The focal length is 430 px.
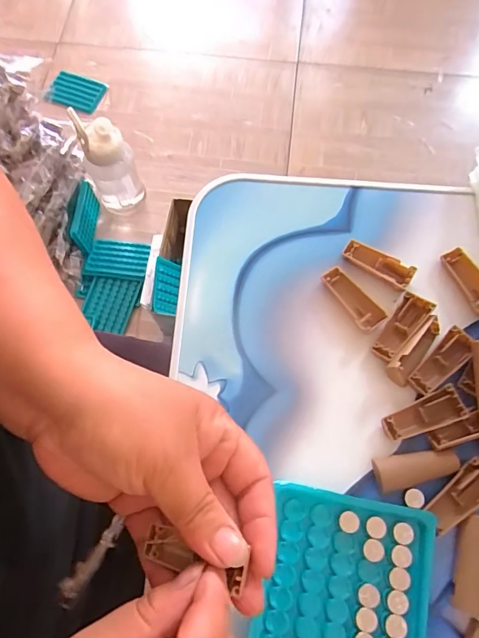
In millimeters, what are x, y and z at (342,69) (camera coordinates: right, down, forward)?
(249, -607, 1049)

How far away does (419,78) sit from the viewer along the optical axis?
3.471 ft

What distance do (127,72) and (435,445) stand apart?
1.09m

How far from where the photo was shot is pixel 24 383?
19.2 cm

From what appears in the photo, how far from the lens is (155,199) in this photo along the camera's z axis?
0.96 metres

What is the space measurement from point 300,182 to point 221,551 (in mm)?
254

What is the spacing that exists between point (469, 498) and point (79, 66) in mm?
1191

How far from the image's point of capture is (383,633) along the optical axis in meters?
0.23

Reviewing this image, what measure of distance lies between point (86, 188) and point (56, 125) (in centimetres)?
12.4

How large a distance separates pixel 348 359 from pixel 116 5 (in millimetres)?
1243

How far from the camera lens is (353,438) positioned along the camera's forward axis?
26.8 cm

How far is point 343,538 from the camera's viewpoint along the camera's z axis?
0.811 ft

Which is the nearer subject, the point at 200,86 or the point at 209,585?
the point at 209,585

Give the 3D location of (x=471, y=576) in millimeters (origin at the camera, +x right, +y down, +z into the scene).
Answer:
(130, 144, 242)

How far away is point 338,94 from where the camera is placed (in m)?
1.08

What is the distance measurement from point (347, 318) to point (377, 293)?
30 mm

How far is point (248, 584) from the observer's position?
7.67 inches

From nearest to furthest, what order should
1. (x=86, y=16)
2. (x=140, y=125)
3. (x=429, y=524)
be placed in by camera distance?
(x=429, y=524) < (x=140, y=125) < (x=86, y=16)

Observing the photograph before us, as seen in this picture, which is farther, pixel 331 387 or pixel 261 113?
pixel 261 113

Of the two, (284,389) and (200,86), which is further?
(200,86)

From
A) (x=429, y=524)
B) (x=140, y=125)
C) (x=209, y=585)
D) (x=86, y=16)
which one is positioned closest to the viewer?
(x=209, y=585)

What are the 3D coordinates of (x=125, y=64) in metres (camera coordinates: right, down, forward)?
(-0.275, -0.613, 1.038)

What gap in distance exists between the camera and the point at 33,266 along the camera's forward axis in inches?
8.78
